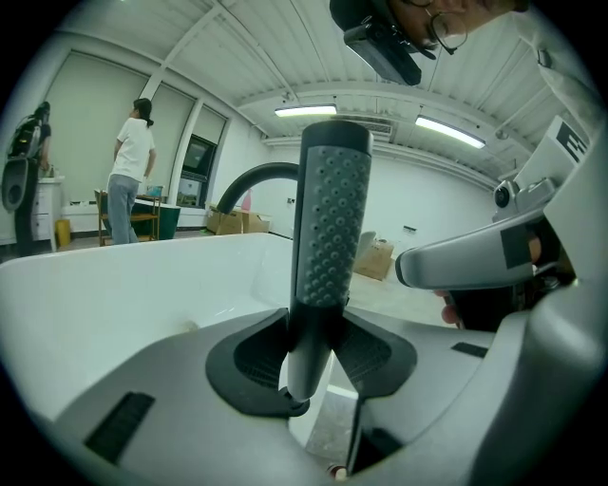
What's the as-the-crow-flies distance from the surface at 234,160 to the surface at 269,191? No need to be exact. 4 ft
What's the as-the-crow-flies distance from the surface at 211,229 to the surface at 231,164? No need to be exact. 5 ft
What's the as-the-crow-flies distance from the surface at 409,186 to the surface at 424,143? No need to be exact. 3 ft
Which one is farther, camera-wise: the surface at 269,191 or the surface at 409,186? The surface at 269,191
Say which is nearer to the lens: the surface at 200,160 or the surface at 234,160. The surface at 200,160
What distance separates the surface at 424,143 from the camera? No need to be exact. 7 ft
